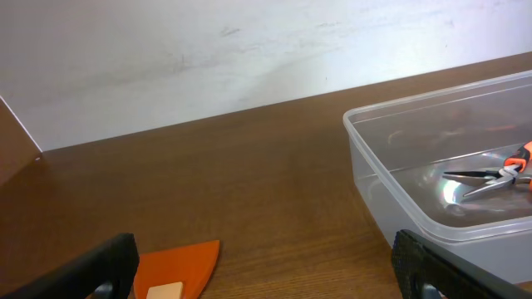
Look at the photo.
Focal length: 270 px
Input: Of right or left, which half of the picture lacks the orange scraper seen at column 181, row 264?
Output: Right
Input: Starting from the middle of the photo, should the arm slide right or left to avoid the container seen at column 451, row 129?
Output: Left
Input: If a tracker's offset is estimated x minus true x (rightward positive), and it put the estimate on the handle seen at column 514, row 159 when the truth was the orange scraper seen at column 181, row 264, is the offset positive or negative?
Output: Positive
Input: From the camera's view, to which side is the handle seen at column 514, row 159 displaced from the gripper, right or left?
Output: Right
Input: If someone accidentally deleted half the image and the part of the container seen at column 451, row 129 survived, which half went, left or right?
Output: Left
